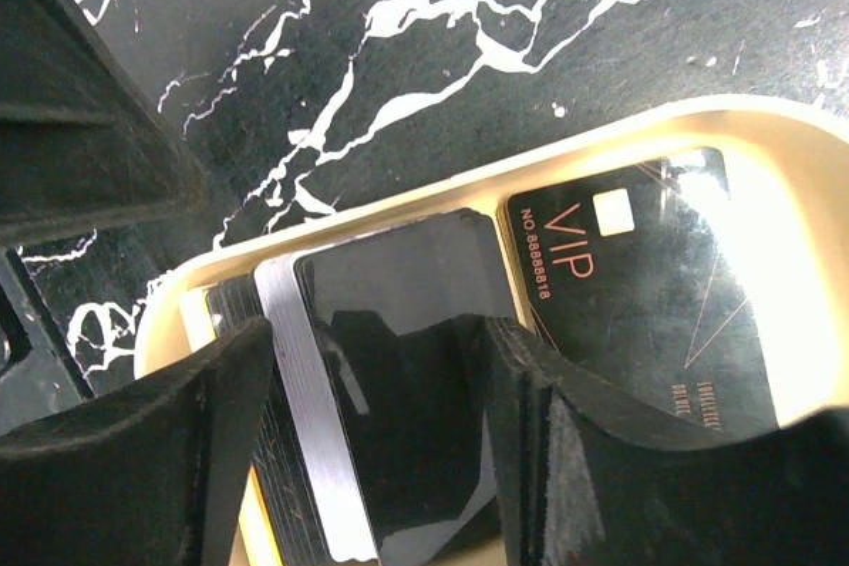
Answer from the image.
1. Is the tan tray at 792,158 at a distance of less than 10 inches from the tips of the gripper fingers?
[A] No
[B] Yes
[B] Yes
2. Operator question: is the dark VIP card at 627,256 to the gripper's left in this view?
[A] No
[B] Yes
[A] No
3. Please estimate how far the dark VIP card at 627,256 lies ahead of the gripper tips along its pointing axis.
0.013 meters
